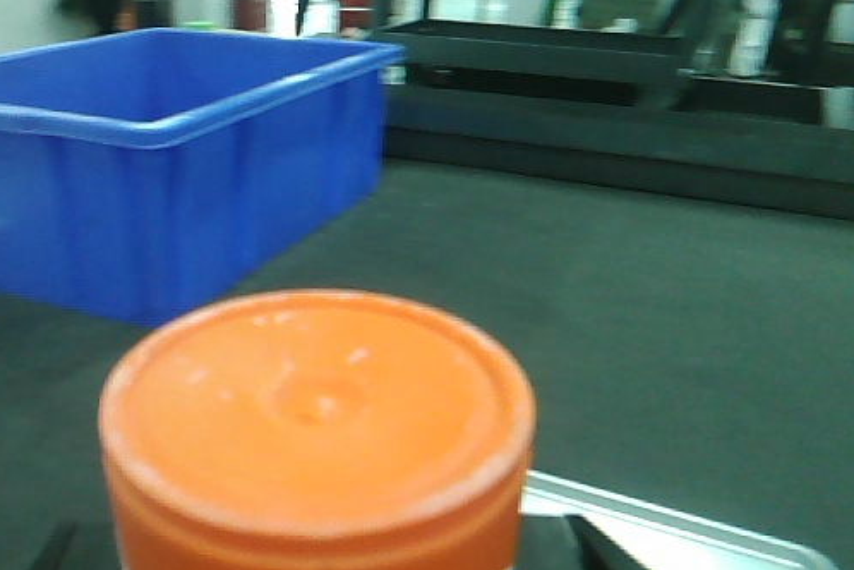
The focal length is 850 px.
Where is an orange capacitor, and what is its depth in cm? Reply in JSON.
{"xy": [318, 448], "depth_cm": 8.3}
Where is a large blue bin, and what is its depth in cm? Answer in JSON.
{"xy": [115, 174], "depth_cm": 65.4}
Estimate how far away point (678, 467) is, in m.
0.543
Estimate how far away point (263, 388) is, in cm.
9.2
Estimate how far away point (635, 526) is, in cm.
48.7
